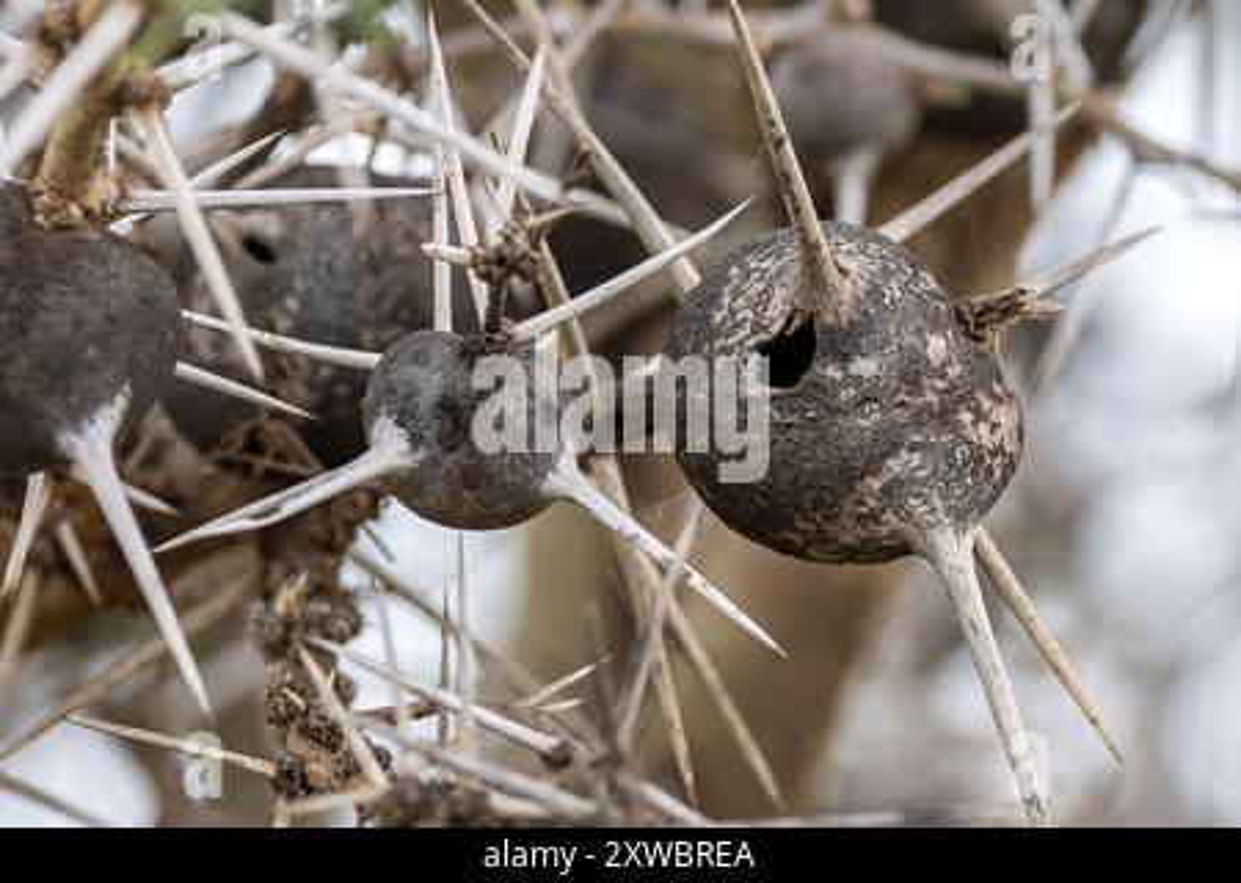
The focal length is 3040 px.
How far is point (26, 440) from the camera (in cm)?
33.2
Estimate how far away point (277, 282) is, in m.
0.43
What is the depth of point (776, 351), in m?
0.36
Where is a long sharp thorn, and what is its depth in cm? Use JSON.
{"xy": [384, 103], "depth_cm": 30.8}
